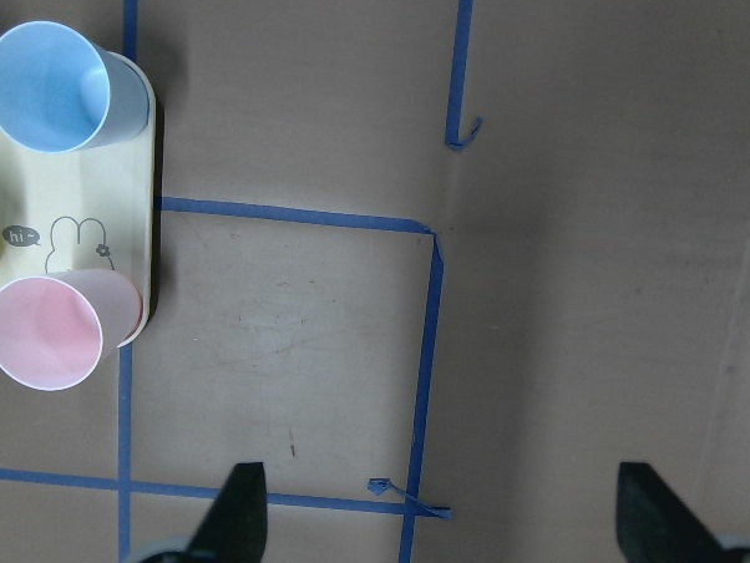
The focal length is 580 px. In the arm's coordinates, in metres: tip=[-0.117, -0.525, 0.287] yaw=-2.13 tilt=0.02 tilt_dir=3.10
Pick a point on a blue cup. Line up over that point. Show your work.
Blue cup: at (56, 84)
Spot straight below the gripper: (416, 289)
Gap right in the image ≈ -0.247 m
Gap up in the image ≈ 0.156 m
Image right, in the arm's axes = (cos(yaw), sin(yaw)) = (cos(-2.13), sin(-2.13)) = (-0.531, -0.848)
Image up, in the arm's axes = (-sin(yaw), cos(yaw)) = (0.848, -0.531)
Move = gap right × image right + gap up × image up = -0.247 × (-0.531, -0.848) + 0.156 × (0.848, -0.531) = (0.263, 0.127) m
Goal = tip + move = (-0.117, -0.525) + (0.263, 0.127) = (0.146, -0.398) m
Length of the move = √(0.263² + 0.127²) = 0.292 m
Already lined up (within 0.02 m)? 0.292 ≥ 0.02, so no
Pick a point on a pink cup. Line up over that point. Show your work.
Pink cup: at (56, 331)
Spot straight below the gripper: (416, 289)
Gap right in the image ≈ -0.264 m
Gap up in the image ≈ -0.020 m
Image right, in the arm's axes = (cos(yaw), sin(yaw)) = (cos(-2.13), sin(-2.13)) = (-0.531, -0.848)
Image up, in the arm's axes = (-sin(yaw), cos(yaw)) = (0.848, -0.531)
Move = gap right × image right + gap up × image up = -0.264 × (-0.531, -0.848) + (-0.020) × (0.848, -0.531) = (0.123, 0.234) m
Goal = tip + move = (-0.117, -0.525) + (0.123, 0.234) = (0.006, -0.291) m
Length of the move = √(0.123² + 0.234²) = 0.264 m
Already lined up (within 0.02 m)? 0.264 ≥ 0.02, so no
